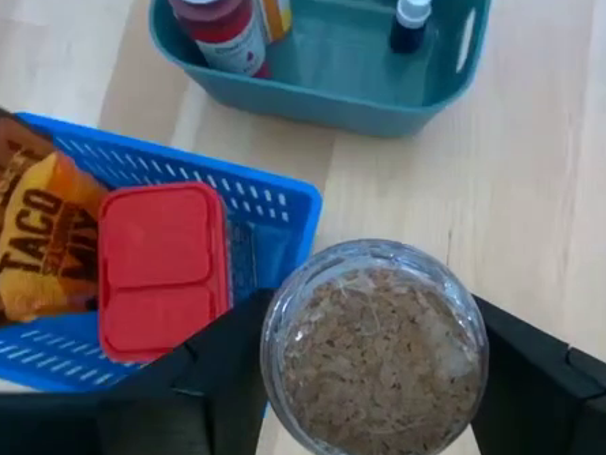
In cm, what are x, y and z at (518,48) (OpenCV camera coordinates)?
(13.0, -10.8, 26.1)

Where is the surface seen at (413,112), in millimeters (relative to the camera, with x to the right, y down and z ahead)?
(50, -52, 197)

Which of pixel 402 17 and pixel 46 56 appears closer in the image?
pixel 402 17

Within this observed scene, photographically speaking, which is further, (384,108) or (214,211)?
(384,108)

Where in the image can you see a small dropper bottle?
[413,17]

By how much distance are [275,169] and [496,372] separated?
0.196 meters

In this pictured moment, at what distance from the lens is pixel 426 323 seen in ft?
0.231

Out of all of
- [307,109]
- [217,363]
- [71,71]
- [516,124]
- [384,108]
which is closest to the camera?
[217,363]

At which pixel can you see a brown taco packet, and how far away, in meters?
(8, 241), 0.161 meters

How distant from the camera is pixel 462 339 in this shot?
0.231 feet

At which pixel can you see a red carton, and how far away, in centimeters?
(158, 267), 16.7 centimeters

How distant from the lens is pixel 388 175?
0.826 ft

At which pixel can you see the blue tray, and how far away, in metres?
[267,200], 0.213 metres

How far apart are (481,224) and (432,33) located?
0.382 ft

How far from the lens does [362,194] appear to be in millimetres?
251

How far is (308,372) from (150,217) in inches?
4.70

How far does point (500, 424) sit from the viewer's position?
7.6 centimetres

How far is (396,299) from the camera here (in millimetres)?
71

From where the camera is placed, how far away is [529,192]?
246 millimetres

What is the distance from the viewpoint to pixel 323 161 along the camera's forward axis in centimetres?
25.6

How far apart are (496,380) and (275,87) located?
0.535 ft
